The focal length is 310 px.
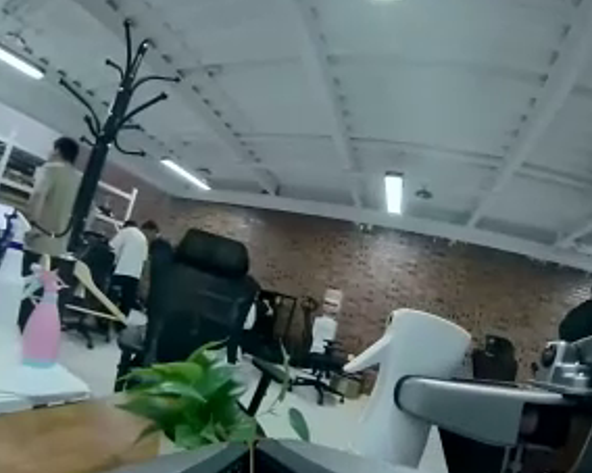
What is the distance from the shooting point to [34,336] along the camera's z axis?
0.460m

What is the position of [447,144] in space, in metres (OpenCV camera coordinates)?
(1.476, -0.899, 3.007)

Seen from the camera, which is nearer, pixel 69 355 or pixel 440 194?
pixel 69 355

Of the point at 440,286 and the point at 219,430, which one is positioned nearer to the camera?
the point at 219,430

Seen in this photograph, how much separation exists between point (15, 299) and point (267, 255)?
4444 millimetres

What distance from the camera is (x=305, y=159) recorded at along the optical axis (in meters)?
4.123

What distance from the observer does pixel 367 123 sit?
3.066 meters

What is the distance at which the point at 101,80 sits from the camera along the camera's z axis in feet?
9.766

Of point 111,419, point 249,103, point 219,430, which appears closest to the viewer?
point 219,430

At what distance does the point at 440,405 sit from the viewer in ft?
0.566

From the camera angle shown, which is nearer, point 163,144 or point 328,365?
point 328,365

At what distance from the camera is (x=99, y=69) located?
9.164ft

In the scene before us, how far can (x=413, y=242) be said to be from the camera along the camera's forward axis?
4.464 metres

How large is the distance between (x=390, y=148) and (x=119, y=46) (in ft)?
9.161

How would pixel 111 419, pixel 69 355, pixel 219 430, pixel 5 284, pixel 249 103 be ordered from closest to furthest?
pixel 219 430
pixel 111 419
pixel 5 284
pixel 69 355
pixel 249 103

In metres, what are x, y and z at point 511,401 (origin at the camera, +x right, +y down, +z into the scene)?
(0.127, 0.089, 0.153)

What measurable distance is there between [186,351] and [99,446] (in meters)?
0.923

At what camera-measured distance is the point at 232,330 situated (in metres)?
1.334

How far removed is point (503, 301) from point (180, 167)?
4.768 meters

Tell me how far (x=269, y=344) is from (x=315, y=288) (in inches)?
42.19

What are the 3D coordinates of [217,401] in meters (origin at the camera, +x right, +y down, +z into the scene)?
(-0.095, 0.210, 0.359)

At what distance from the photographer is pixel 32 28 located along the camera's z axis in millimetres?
2099

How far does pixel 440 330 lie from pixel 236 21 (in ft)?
8.346
